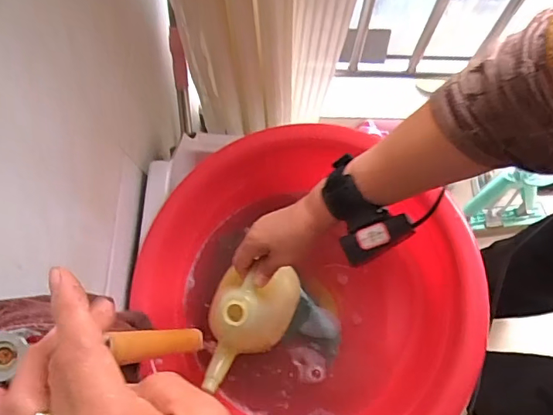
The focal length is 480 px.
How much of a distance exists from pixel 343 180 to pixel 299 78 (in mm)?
421

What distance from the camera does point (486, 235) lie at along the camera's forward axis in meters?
1.151

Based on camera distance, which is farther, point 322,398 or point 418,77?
point 418,77

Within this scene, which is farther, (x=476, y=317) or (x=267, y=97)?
(x=267, y=97)

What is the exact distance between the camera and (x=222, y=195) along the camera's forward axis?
72.5 centimetres

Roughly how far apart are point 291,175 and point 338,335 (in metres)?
0.247

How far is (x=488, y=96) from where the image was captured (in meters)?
0.343

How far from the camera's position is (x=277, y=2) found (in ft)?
2.186

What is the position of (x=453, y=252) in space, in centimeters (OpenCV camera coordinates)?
(20.7, 5.2, 55.5)

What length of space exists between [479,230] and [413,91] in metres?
0.365

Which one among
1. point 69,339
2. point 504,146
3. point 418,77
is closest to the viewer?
point 69,339

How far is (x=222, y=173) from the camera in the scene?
2.287 feet

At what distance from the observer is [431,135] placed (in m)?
0.384

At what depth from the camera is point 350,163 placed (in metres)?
0.438

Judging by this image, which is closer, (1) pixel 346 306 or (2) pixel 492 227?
(1) pixel 346 306

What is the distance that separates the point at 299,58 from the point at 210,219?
0.297 meters

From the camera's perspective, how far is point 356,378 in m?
0.681

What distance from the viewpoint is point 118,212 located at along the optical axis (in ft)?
2.094

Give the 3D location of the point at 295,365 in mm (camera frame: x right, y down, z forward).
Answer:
(27, 227, 686)

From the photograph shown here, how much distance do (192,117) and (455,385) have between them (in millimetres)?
633

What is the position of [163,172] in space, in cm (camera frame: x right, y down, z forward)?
(-16.9, -5.3, 71.3)

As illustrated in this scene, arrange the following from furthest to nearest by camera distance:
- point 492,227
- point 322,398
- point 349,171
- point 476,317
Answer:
point 492,227
point 322,398
point 476,317
point 349,171

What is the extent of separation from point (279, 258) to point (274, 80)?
41.7 centimetres
